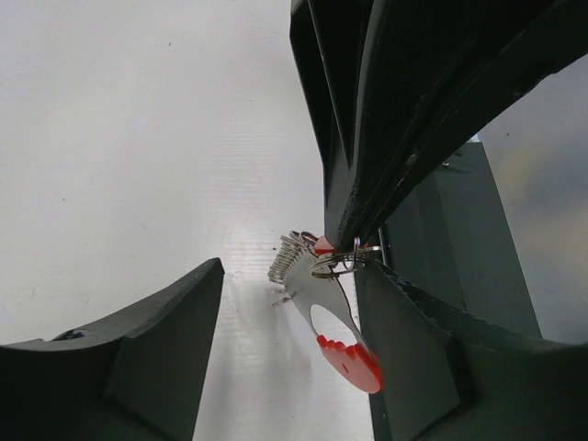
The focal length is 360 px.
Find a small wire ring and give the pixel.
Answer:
(335, 265)

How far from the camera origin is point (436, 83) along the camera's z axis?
0.08 meters

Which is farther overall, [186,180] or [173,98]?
[173,98]

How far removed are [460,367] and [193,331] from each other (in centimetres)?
7.7

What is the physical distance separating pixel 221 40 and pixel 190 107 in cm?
10.5

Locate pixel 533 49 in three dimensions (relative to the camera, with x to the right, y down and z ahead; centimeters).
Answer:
(4.6, -3.4, 6.9)

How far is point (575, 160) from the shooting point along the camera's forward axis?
1.356ft

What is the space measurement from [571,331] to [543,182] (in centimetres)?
16.0

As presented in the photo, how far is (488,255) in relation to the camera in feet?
1.15

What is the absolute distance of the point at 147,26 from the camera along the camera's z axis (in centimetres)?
41.5

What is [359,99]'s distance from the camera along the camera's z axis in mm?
83

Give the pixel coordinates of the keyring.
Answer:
(356, 255)

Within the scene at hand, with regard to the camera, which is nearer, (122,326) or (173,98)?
(122,326)

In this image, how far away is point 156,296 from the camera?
10.4 cm

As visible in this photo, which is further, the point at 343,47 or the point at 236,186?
the point at 236,186

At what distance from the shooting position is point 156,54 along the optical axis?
0.40 meters

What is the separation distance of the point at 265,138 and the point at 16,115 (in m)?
0.24

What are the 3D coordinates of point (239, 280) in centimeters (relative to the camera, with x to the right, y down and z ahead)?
(-4.9, 4.7, 31.3)

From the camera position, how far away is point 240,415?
272 mm
